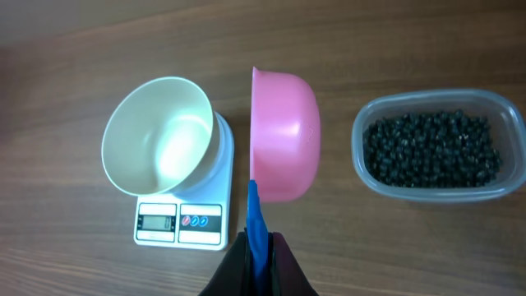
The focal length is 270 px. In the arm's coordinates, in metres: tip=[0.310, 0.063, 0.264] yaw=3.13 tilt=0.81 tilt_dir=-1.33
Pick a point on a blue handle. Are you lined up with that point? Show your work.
Blue handle: at (256, 227)
Spot straight below the gripper: (314, 244)
Gap right in the picture: about 0.004 m
Gap up in the picture: about 0.006 m
Picture right, in the arm's axes = (cos(yaw), sin(yaw)) = (cos(3.13), sin(3.13)) = (-1.000, 0.012)
Picture up, in the arm's axes = (-sin(yaw), cos(yaw)) = (-0.012, -1.000)
Move = gap right * picture right + gap up * picture up = 0.004 * (-1.000, 0.012) + 0.006 * (-0.012, -1.000) = (-0.004, -0.006) m
Target = tip + move = (0.310, 0.063) + (-0.004, -0.006) = (0.306, 0.057) m
Distance to move = sqrt((-0.004)^2 + (-0.006)^2) = 0.007 m
Lined up (within 0.02 m)? 0.007 < 0.02, so yes
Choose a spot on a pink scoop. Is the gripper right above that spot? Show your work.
Pink scoop: at (285, 131)
Spot straight below the gripper: (314, 244)
Gap right in the picture: about 0.010 m, ignoring height (the point only appears left of the landing spot because of the viewpoint)
Gap up in the picture: about 0.045 m
Picture right, in the arm's axes = (cos(yaw), sin(yaw)) = (cos(3.13), sin(3.13)) = (-1.000, 0.012)
Picture up, in the arm's axes = (-sin(yaw), cos(yaw)) = (-0.012, -1.000)
Move = gap right * picture right + gap up * picture up = 0.010 * (-1.000, 0.012) + 0.045 * (-0.012, -1.000) = (-0.011, -0.045) m
Target = tip + move = (0.310, 0.063) + (-0.011, -0.045) = (0.299, 0.018) m
Distance to move = sqrt((-0.011)^2 + (-0.045)^2) = 0.046 m
Lined up (within 0.02 m)? 0.046 >= 0.02, so no
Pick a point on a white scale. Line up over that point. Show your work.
White scale: at (182, 219)
Spot straight below the gripper: (314, 244)
Gap right in the picture: about -0.186 m
Gap up in the picture: about 0.034 m
Picture right, in the arm's axes = (cos(yaw), sin(yaw)) = (cos(3.13), sin(3.13)) = (-1.000, 0.012)
Picture up, in the arm's axes = (-sin(yaw), cos(yaw)) = (-0.012, -1.000)
Move = gap right * picture right + gap up * picture up = -0.186 * (-1.000, 0.012) + 0.034 * (-0.012, -1.000) = (0.186, -0.036) m
Target = tip + move = (0.310, 0.063) + (0.186, -0.036) = (0.496, 0.027) m
Distance to move = sqrt(0.186^2 + (-0.036)^2) = 0.189 m
Lined up before moving (within 0.02 m)? 0.189 >= 0.02, so no
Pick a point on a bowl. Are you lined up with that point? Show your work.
Bowl: at (481, 103)
Spot straight below the gripper: (314, 244)
Gap right in the picture: about 0.192 m
Gap up in the picture: about 0.145 m
Picture right, in the arm's axes = (cos(yaw), sin(yaw)) = (cos(3.13), sin(3.13)) = (-1.000, 0.012)
Picture up, in the arm's axes = (-sin(yaw), cos(yaw)) = (-0.012, -1.000)
Move = gap right * picture right + gap up * picture up = 0.192 * (-1.000, 0.012) + 0.145 * (-0.012, -1.000) = (-0.194, -0.143) m
Target = tip + move = (0.310, 0.063) + (-0.194, -0.143) = (0.116, -0.080) m
Distance to move = sqrt((-0.194)^2 + (-0.143)^2) = 0.241 m
Lined up (within 0.02 m)? 0.241 >= 0.02, so no
